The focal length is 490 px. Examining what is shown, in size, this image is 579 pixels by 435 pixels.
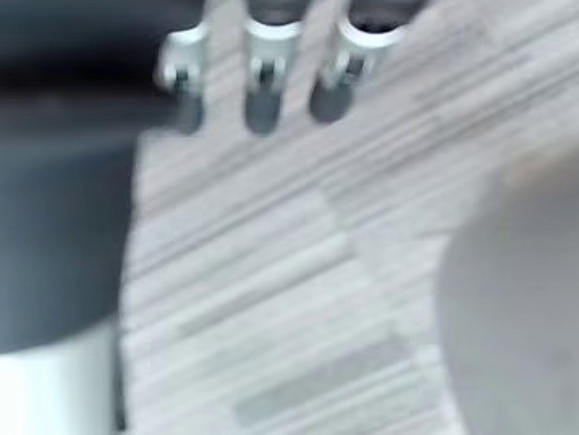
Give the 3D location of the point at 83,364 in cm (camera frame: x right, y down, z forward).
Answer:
(-3.1, 2.2, 6.8)

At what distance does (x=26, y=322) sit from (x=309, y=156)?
0.591 meters

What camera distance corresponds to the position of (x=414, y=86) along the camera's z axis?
2.132ft

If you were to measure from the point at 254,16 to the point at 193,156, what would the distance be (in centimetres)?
55.3

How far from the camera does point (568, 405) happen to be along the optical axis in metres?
0.154

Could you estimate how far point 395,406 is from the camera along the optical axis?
56.8cm

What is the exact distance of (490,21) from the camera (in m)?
0.663

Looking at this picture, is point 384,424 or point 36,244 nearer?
point 36,244

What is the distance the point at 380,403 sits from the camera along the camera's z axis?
1.871 feet

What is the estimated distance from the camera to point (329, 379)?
1.896 ft

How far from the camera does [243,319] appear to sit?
59.9 centimetres

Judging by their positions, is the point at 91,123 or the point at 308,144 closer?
the point at 91,123

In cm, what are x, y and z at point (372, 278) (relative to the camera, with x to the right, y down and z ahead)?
(9.4, 7.2, 60.1)

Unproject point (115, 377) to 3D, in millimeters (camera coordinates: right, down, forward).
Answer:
(-28, 26, 74)

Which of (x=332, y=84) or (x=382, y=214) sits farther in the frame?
(x=382, y=214)

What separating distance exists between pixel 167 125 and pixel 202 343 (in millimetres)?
570

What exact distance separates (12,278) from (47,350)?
1.5 cm

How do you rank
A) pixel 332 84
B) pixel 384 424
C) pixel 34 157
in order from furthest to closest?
pixel 384 424, pixel 332 84, pixel 34 157

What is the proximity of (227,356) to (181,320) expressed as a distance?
7.2 cm

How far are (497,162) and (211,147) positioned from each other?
0.340m

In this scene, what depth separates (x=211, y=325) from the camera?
23.61 inches

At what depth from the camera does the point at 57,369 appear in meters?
0.066

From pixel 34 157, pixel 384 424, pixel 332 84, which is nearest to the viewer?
pixel 34 157
